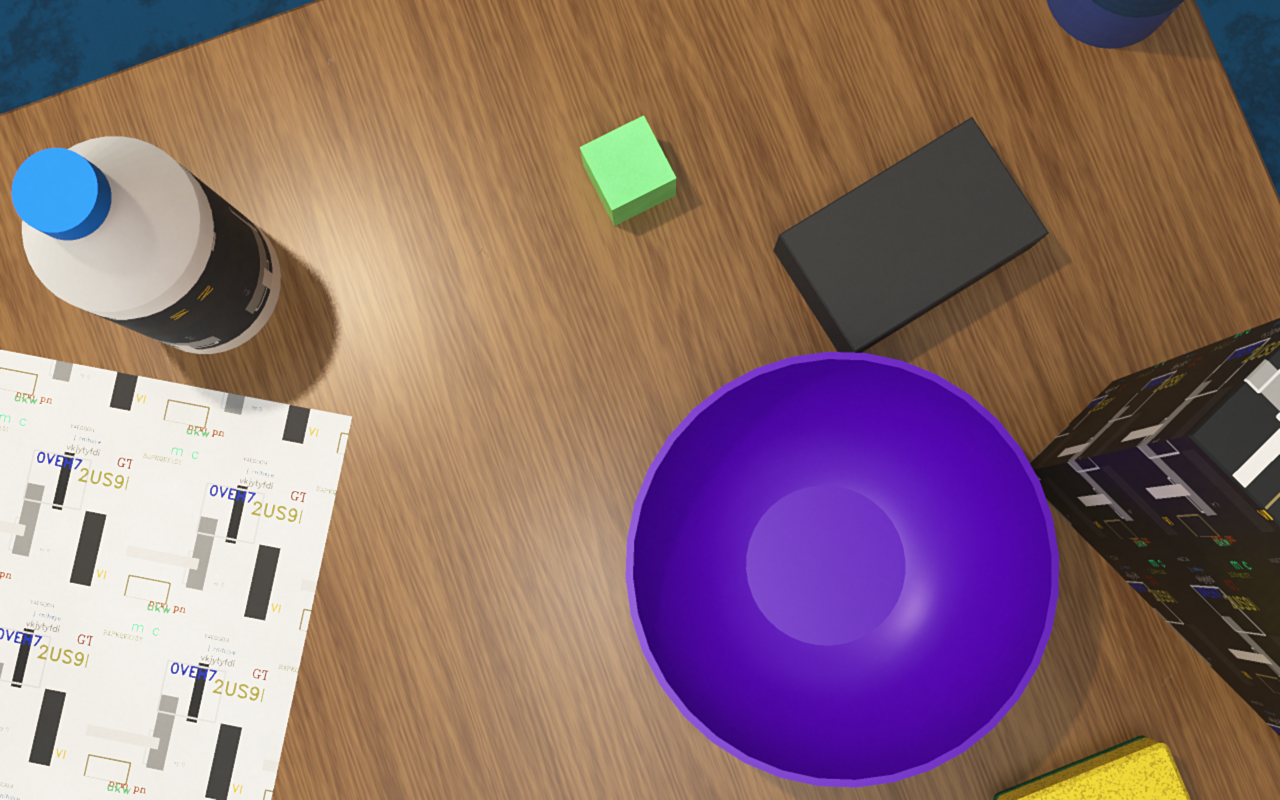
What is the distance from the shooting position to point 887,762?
0.603 meters

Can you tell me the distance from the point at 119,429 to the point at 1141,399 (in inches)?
17.51

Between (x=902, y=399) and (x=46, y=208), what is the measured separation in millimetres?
347

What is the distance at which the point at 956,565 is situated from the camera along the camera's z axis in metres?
0.648

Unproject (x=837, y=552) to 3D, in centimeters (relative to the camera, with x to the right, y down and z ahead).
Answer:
(8.8, 6.8, 65.8)

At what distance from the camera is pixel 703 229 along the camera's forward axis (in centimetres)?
67.9

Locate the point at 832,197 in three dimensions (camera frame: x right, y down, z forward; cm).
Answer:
(8.9, -9.4, 67.9)

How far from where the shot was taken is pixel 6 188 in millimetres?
686

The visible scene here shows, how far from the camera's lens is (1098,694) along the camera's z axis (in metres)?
0.654

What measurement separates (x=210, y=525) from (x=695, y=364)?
0.232 metres

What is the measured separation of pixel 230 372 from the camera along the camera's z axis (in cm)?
67.5

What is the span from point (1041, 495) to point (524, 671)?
0.238 m

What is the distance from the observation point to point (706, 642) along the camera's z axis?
2.099ft

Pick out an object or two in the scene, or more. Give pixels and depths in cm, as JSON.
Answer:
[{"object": "bottle", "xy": [145, 244], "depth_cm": 54.2}, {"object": "box", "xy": [909, 239], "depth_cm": 64.0}]

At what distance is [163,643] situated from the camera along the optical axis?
2.174ft
